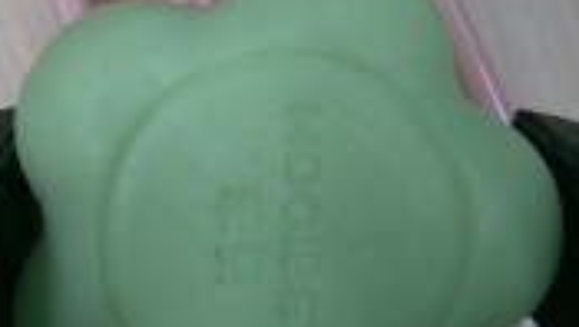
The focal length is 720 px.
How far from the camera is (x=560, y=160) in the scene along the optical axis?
8.7 centimetres

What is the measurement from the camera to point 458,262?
7.2 centimetres

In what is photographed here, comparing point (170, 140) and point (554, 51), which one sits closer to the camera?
point (170, 140)

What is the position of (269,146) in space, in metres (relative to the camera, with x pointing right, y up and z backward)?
(-0.002, 0.002, -0.066)

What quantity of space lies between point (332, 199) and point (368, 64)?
0.01 m

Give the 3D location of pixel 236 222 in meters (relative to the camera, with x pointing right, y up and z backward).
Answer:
(-0.005, -0.005, -0.067)

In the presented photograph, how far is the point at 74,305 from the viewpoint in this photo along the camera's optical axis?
0.234ft

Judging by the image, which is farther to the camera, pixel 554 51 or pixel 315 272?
pixel 554 51

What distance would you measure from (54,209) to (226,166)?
0.02m

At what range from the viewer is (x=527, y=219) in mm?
76

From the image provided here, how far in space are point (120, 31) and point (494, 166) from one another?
39 millimetres

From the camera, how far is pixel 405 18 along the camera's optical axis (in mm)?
72

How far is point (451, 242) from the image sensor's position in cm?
7.1

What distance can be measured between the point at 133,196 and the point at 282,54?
1.9cm

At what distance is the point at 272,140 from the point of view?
66 mm

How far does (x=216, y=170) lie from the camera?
66 mm

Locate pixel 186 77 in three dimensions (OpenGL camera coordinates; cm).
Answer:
(-1.0, 0.8, -6.7)

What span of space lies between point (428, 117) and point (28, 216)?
45 millimetres

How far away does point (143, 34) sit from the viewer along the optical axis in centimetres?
6.9
